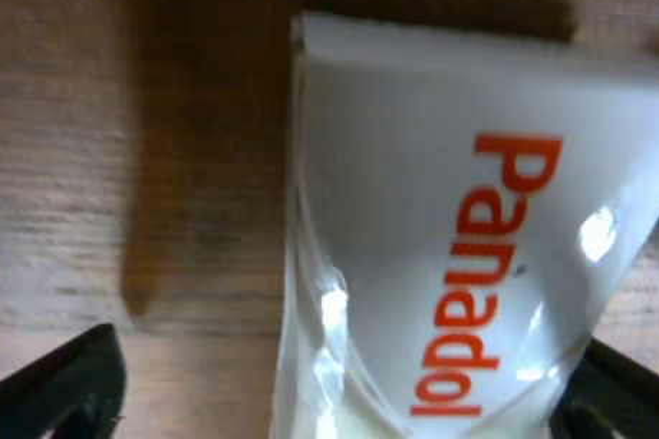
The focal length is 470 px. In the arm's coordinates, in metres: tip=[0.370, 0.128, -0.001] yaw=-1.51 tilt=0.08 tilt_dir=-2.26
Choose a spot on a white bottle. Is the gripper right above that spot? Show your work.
White bottle: pixel (494, 149)
Spot straight below the gripper: (330, 346)
Error right in the picture ≈ 0.018 m
Error up in the picture ≈ 0.053 m
Picture right, in the arm's axes = (cos(yaw), sin(yaw)) = (cos(-1.51), sin(-1.51)) = (0.061, -0.998)
Picture up, in the arm's axes = (-sin(yaw), cos(yaw)) = (0.998, 0.061)
Move = error right · picture right + error up · picture up = 0.018 · (0.061, -0.998) + 0.053 · (0.998, 0.061) = (0.054, -0.015) m
New position = tip + move = (0.370, 0.128) + (0.054, -0.015) = (0.424, 0.113) m
Length of the move = √(0.054² + (-0.015)²) = 0.056 m
Lined up (within 0.02 m)? 0.056 ≥ 0.02, so no
